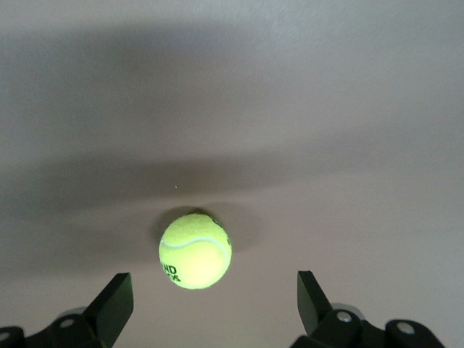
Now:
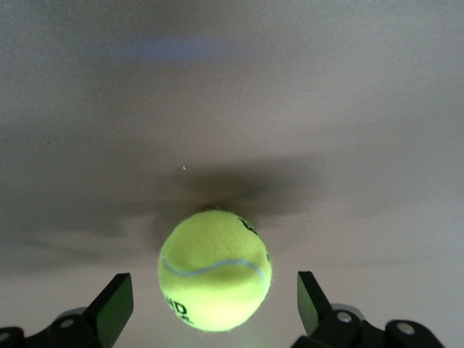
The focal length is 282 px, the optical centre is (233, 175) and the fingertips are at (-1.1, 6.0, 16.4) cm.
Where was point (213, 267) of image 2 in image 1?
[192, 242]
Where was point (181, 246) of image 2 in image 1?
[173, 232]
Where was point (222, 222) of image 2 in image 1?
[198, 218]
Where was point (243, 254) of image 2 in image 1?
[210, 235]
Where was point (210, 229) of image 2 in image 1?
[191, 222]
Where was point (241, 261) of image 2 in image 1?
[209, 238]
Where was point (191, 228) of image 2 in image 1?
[179, 222]
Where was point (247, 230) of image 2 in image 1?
[214, 223]
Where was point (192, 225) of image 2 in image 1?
[180, 220]
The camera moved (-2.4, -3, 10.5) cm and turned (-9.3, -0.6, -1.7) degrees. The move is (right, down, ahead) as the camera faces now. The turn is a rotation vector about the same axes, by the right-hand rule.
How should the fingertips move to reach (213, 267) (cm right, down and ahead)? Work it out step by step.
Match in image 1: (192, 242)
Lens distortion: small
Corrected for the turn = (192, 242) rotated by (9.3, 0.6, 1.7) degrees = (195, 194)
Disparity in y = 194 − 267 = -73 px
Pixels from centre = 194 − 175 = 19 px
Depth = (focal length × move down − pixels from centre × move ahead) / disparity = (282 × (-3) − 19 × 10.5) / (-73) = (-846 − 199.5) / (-73) = -1045.5 / (-73) = 14.3 cm
Right of the camera = (x − centre x) × depth / focal length = (213 − 233) × 14.3 / 282 = -1.0 cm
Down from the camera = (y − centre y) × depth / focal length = (267 − 175) × 14.3 / 282 = 4.7 cm
Offset = (right, down, depth) − fingertips = (-1.0, 4.7, 14.3) − (-1.1, 6.0, 16.4) = (0.1, -1.3, -2.1) cm
Between the fingers? maybe
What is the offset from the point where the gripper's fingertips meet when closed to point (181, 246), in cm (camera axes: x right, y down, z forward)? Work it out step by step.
Match in image 1: (173, 232)
Lens distortion: small
Corrected for the turn = (173, 232) rotated by (9.3, 0.6, 1.7) degrees = (176, 184)
Disparity in y = 184 − 246 = -62 px
Pixels from centre = 184 − 175 = 9 px
Depth = (focal length × move down − pixels from centre × move ahead) / disparity = (282 × (-3) − 9 × 10.5) / (-62) = (-846 − 94.5) / (-62) = -940.5 / (-62) = 15.2 cm
Right of the camera = (x − centre x) × depth / focal length = (181 − 233) × 15.2 / 282 = -2.8 cm
Down from the camera = (y − centre y) × depth / focal length = (246 − 175) × 15.2 / 282 = 3.8 cm
Offset = (right, down, depth) − fingertips = (-2.8, 3.8, 15.2) − (-1.1, 6.0, 16.4) = (-1.7, -2.2, -1.2) cm
Between the fingers? no
